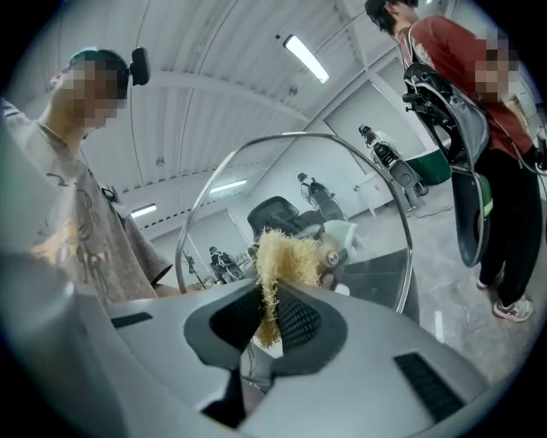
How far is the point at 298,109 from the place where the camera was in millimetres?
2409

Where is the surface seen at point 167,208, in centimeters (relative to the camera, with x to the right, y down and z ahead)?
(-285.7, -20.4, 297.1)

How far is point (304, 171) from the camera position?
3.566 meters

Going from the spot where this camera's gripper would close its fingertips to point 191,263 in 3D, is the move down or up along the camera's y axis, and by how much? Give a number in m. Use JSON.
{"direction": "down", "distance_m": 1.453}

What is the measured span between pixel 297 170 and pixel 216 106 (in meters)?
2.740

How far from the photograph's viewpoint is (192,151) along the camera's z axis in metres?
1.972

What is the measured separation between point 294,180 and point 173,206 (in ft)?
11.893

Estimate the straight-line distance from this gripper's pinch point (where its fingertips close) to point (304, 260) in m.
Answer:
0.039

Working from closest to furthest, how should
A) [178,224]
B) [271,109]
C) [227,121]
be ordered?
[227,121]
[271,109]
[178,224]

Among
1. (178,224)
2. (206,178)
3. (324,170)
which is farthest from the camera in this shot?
(178,224)

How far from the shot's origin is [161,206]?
2695 mm

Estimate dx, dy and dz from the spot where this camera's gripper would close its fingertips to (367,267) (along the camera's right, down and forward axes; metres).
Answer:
(0.340, 0.127, 0.265)

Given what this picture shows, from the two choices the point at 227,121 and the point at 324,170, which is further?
the point at 324,170

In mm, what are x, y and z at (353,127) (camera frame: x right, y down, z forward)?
(1932, -2115, 2416)

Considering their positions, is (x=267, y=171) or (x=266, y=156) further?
(x=267, y=171)

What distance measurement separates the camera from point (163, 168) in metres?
1.815

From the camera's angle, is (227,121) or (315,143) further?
(315,143)

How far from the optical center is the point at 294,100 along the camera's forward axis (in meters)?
2.095

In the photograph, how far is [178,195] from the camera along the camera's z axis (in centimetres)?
283.6

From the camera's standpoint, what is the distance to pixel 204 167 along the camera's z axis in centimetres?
257.4

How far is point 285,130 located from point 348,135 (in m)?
1.573

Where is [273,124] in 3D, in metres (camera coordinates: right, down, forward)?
(0.018, -2.043, 2.538)

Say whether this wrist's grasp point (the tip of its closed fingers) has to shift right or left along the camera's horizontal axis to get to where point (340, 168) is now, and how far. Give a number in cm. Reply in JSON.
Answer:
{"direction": "right", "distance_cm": 173.1}

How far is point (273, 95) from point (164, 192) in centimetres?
276.4

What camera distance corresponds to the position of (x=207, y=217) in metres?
4.505

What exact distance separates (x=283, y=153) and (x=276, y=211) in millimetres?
3534

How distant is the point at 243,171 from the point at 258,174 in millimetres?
1185
